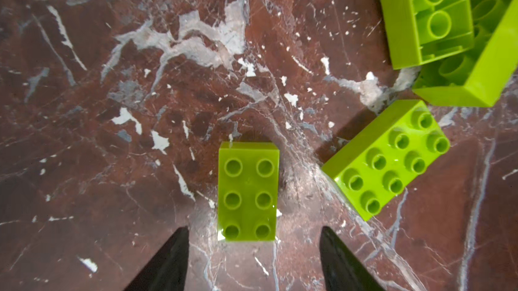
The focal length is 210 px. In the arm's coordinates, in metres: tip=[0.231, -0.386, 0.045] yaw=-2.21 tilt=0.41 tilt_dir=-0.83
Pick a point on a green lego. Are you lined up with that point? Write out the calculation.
Green lego: at (248, 191)
Where the gripper would land: (249, 223)
Offset right in the picture ≈ -0.001 m
Offset up in the picture ≈ 0.017 m
Picture right, in the arm's axes = (cos(yaw), sin(yaw)) = (cos(-2.21), sin(-2.21)) = (-0.597, -0.803)
Picture up, in the arm's axes = (-sin(yaw), cos(yaw)) = (0.803, -0.597)
Move = offset right × picture right + offset up × picture up = -0.001 × (-0.597, -0.803) + 0.017 × (0.803, -0.597) = (0.014, -0.009) m
Target = tip + move = (0.231, -0.386) + (0.014, -0.009) = (0.245, -0.395) m
Length of the move = √(0.014² + (-0.009)²) = 0.017 m
Lined up (within 0.02 m)? 0.017 < 0.02, so yes
